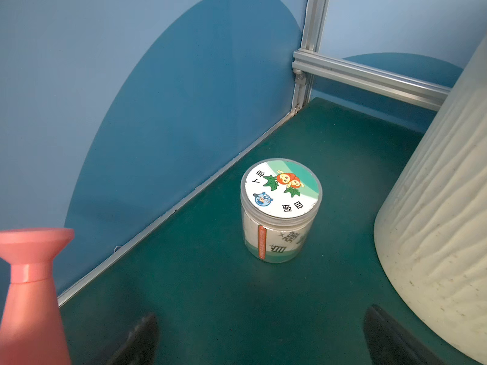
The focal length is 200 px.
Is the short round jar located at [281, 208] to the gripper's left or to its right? Going by the photo, right.
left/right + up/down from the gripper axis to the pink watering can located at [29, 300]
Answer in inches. Shift 5.6 in to the left and 0.9 in down.
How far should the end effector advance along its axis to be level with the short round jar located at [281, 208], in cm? Approx. 10.1 cm.
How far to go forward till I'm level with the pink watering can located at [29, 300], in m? The pink watering can located at [29, 300]: 0.024 m.
